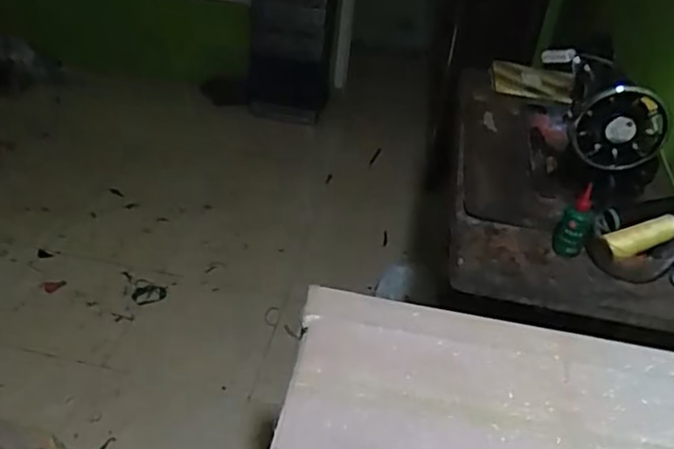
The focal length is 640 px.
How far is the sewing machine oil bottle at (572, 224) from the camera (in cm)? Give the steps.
Endpoints: (592, 183), (556, 254)
Real span: about 12.1 cm
Apparent span = sqrt((592 - 556)^2 + (254 - 183)^2) = 80 px
Distance from the camera = focal length * real span / apparent span = 640 * 12.1 / 80 = 96.8 cm
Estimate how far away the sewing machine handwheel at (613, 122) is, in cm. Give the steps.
Endpoints: (570, 127), (669, 127)
Real span: about 15.3 cm
Apparent span = 669 - 570 = 99 px
Distance from the camera = focal length * real span / apparent span = 640 * 15.3 / 99 = 98.9 cm
